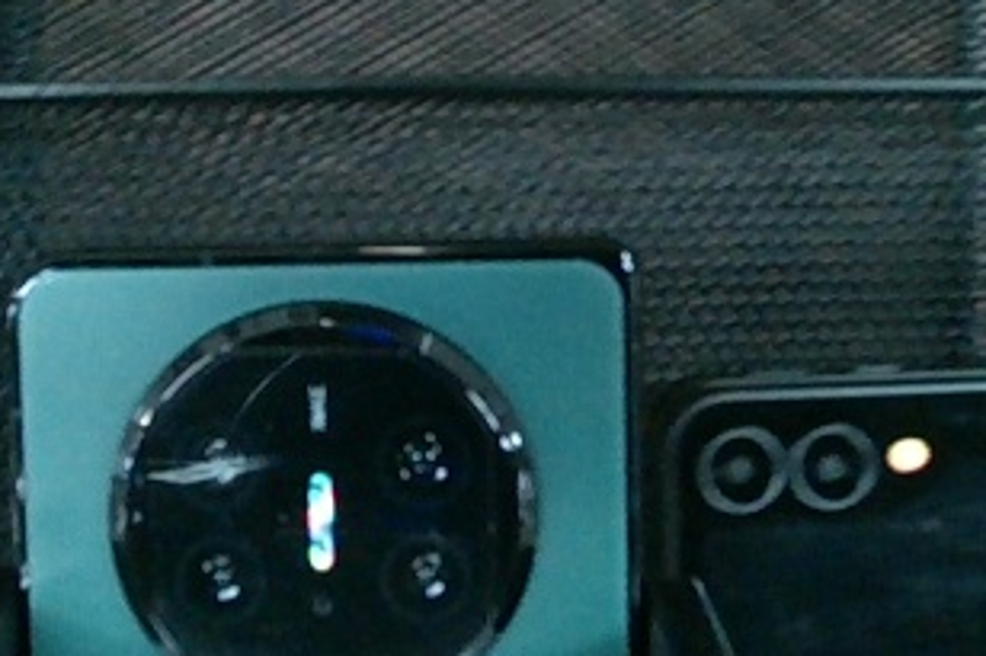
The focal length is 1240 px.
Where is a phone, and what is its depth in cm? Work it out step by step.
Position in the image: (328, 488)
Edge pixels: (28, 605), (633, 589)
Span in the image = sqrt((633 - 28)**2 + (605 - 589)**2) = 605 px
Real span ~ 7.0 cm
Depth = focal length * real span / span in the image = 1240 * 7.0 / 605 = 14.3 cm
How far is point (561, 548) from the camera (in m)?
0.14
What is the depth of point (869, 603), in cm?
17.8
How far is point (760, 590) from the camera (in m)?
0.18
